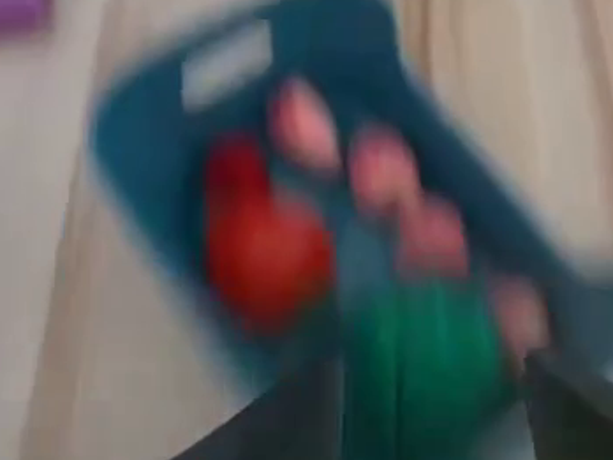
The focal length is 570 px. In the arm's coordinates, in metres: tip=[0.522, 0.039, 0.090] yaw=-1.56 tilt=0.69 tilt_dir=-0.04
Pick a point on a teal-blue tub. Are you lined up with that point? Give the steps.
Teal-blue tub: at (360, 233)
Going straight down, the gripper lands at: (420, 399)
Error right in the image ≈ -0.018 m
Error up in the image ≈ 0.057 m
Image right, in the arm's axes = (cos(yaw), sin(yaw)) = (cos(-1.56), sin(-1.56)) = (0.011, -1.000)
Image up, in the arm's axes = (-sin(yaw), cos(yaw)) = (1.000, 0.011)
Move = error right · image right + error up · image up = -0.018 · (0.011, -1.000) + 0.057 · (1.000, 0.011) = (0.057, 0.019) m
New position = tip + move = (0.522, 0.039) + (0.057, 0.019) = (0.579, 0.058) m
Length of the move = √(0.057² + 0.019²) = 0.060 m
Lined up (within 0.02 m)? 0.060 ≥ 0.02, so no
